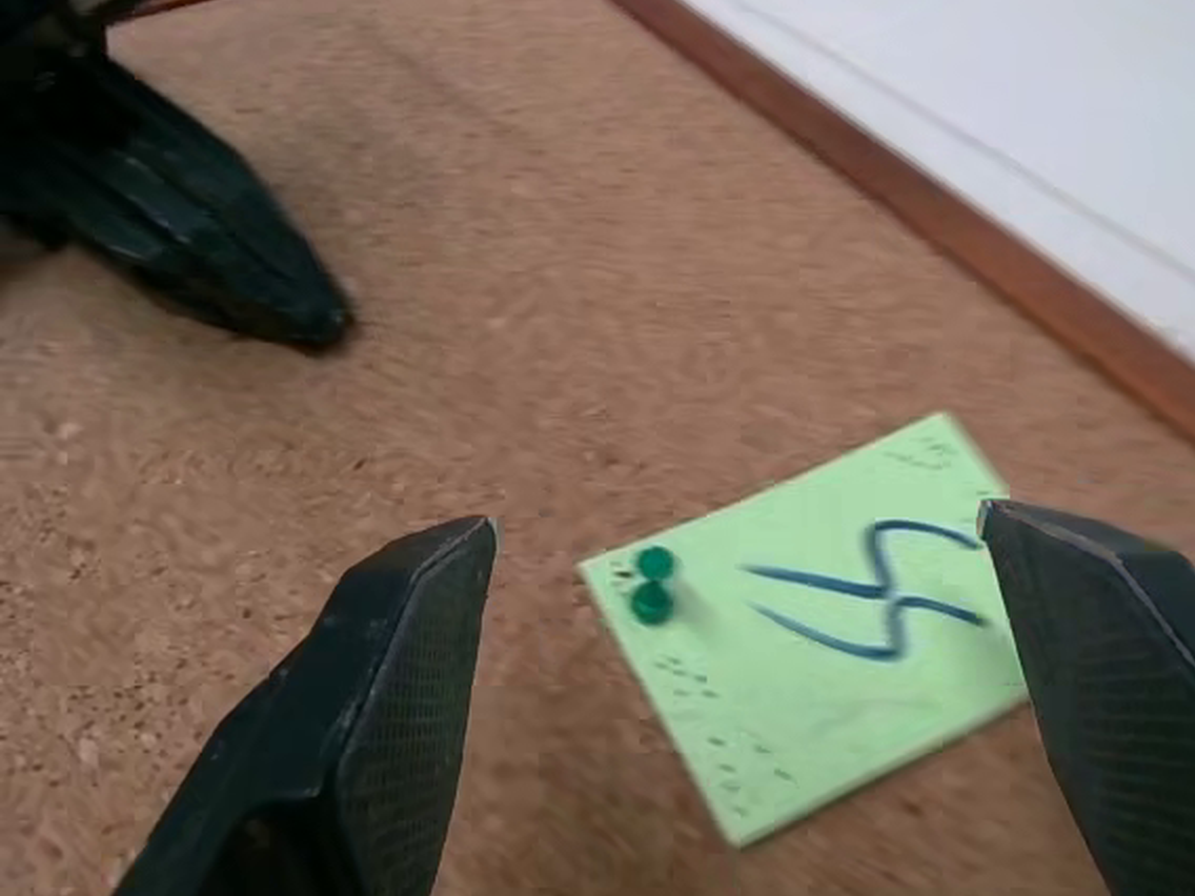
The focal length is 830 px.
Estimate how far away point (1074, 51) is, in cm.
27.4
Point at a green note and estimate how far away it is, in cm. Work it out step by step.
Pixel: (783, 718)
Endpoints: (770, 488), (908, 760)
Size in the image = sqrt((908 - 770)^2 + (760 - 488)^2) = 305 px
Physical size ≈ 5.1 cm
Depth = focal length * physical size / size in the image = 830 * 5.1 / 305 = 13.9 cm
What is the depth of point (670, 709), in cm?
12.7
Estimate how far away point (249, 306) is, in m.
0.159
